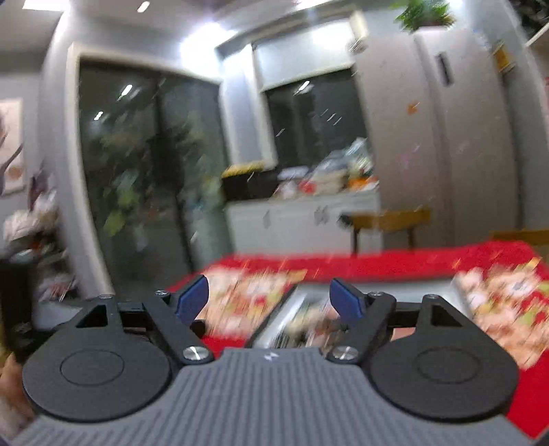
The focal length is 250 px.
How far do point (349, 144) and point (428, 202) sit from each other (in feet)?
3.537

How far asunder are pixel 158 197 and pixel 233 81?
1493 mm

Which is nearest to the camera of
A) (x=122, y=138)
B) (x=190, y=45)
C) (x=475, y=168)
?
(x=475, y=168)

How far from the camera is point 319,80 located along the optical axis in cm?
213.0

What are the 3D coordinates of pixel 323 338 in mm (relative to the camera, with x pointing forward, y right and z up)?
(347, 78, -179)

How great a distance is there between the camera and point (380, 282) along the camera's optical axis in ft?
1.427

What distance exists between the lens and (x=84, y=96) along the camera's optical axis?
3.959ft

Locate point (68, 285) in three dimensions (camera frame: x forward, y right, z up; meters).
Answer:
(1.114, -1.192, -0.399)

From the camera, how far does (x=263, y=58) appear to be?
2.269 meters

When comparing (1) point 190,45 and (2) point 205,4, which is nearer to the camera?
(2) point 205,4

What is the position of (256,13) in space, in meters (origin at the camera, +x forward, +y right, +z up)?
(1.818, -0.138, 1.898)

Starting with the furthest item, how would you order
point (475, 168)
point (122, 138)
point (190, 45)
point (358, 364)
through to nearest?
1. point (190, 45)
2. point (122, 138)
3. point (475, 168)
4. point (358, 364)

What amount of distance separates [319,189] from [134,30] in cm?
203.5

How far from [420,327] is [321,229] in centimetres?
192.5

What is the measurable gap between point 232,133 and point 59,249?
198.0 cm

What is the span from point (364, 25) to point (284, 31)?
80.0 centimetres

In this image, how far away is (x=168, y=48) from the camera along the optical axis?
1756 millimetres

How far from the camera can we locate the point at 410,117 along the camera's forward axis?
46.74 inches

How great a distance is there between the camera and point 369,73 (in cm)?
122.4

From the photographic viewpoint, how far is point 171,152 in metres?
1.953

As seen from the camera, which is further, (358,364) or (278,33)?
(278,33)

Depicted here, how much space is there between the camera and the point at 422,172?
1.228 metres

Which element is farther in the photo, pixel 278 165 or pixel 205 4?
pixel 278 165
